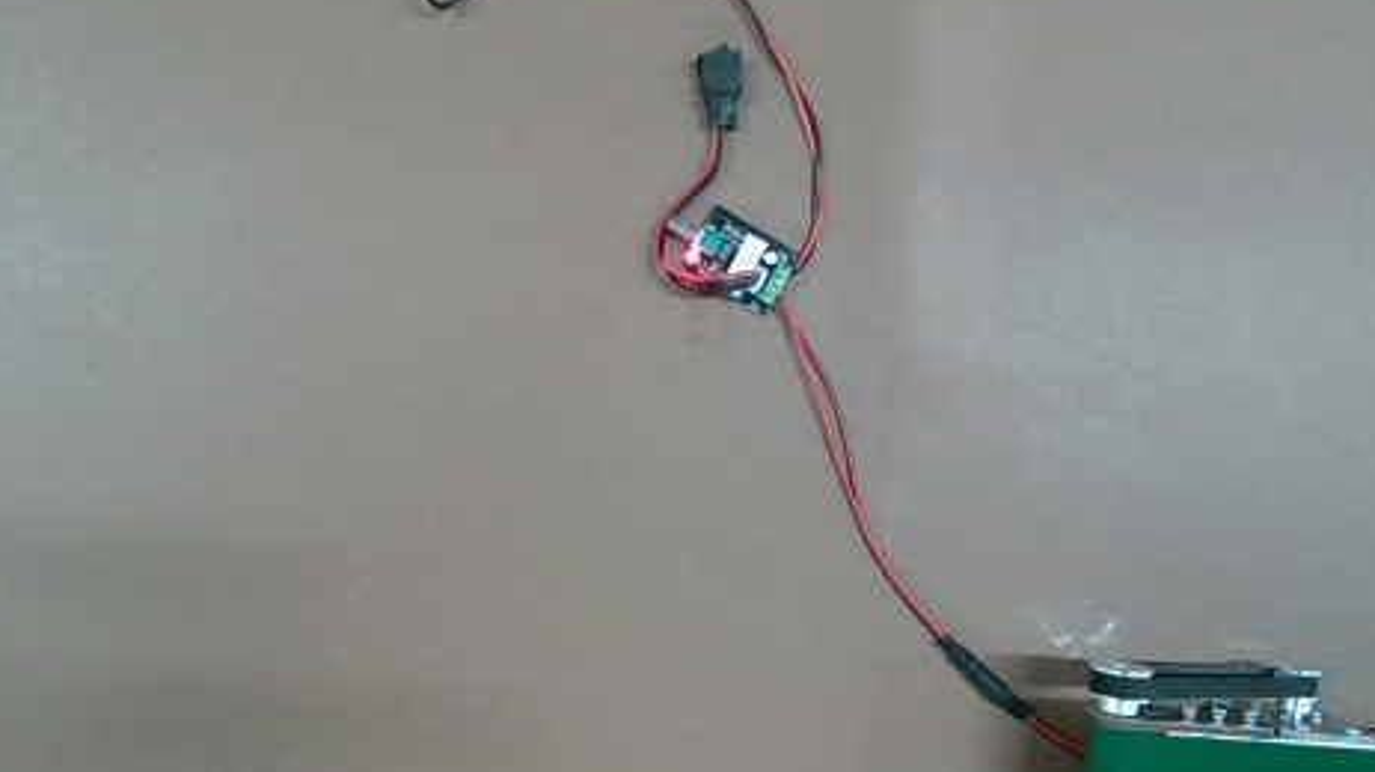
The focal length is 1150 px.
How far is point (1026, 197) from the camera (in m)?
0.57
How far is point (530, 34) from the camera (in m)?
0.56
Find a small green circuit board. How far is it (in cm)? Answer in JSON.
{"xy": [740, 250], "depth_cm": 55.9}
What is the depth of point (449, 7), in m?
0.56
